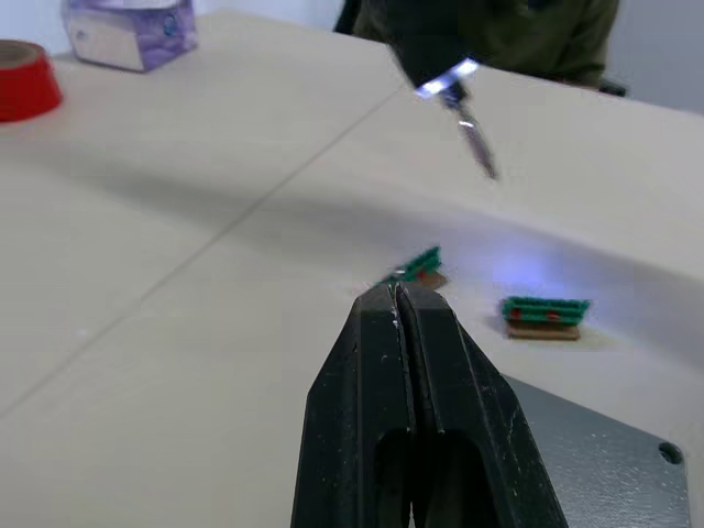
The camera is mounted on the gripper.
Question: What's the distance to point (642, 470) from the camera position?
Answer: 15.7 cm

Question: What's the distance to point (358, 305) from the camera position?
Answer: 7.9 cm

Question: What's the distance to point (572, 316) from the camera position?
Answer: 25.5 cm

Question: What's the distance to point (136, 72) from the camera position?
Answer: 53.1 cm

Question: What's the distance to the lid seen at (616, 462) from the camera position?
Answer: 16.0 cm

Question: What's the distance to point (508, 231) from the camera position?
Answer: 33.4 cm

